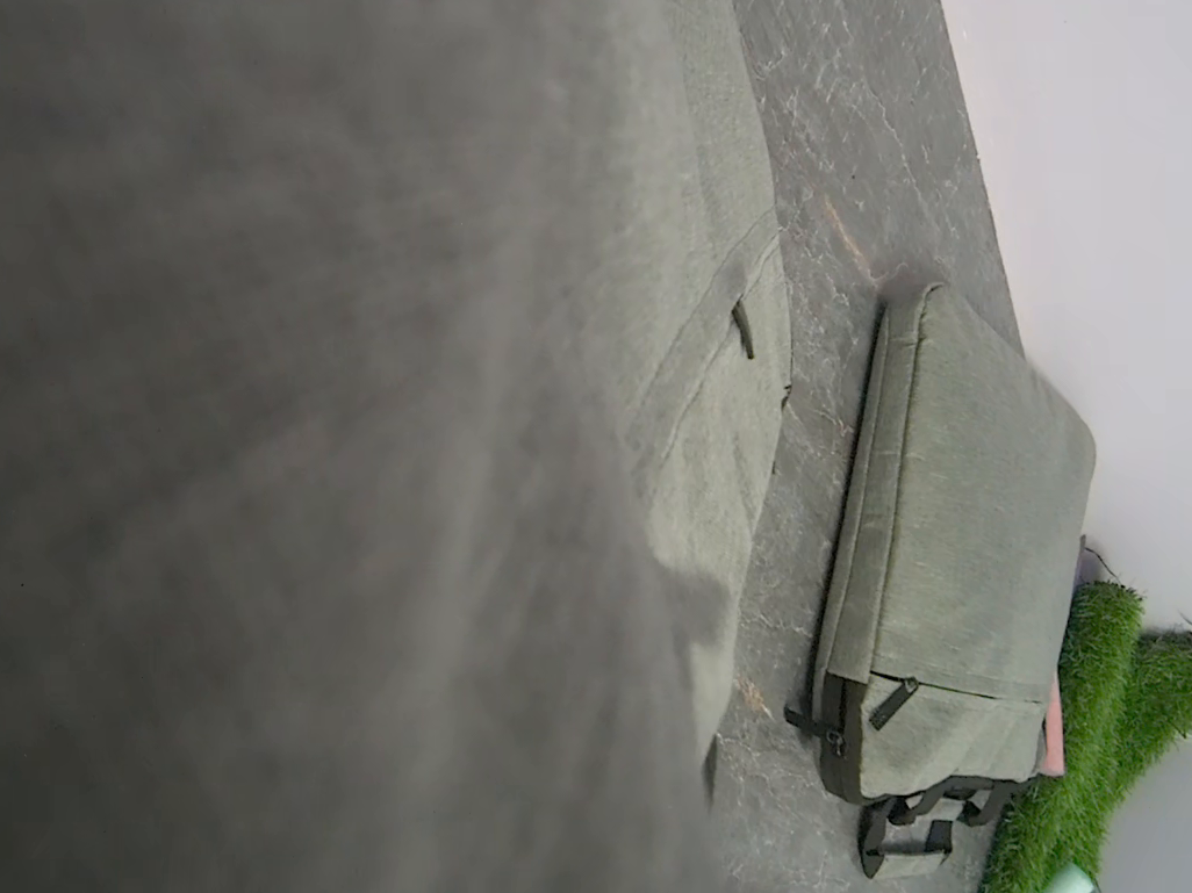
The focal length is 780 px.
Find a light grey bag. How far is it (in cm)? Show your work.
Location: (970, 469)
Edges: (888, 858), (1004, 341)
Apparent span = √((1004 − 888)² + (858 − 341)²) = 530 px
Physical span ≈ 35.9 cm
Depth = focal length × physical span ÷ apparent span = 780 × 35.9 ÷ 530 = 52.8 cm
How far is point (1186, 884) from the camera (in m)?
0.759
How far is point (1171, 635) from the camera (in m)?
0.814
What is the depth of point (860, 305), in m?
0.496
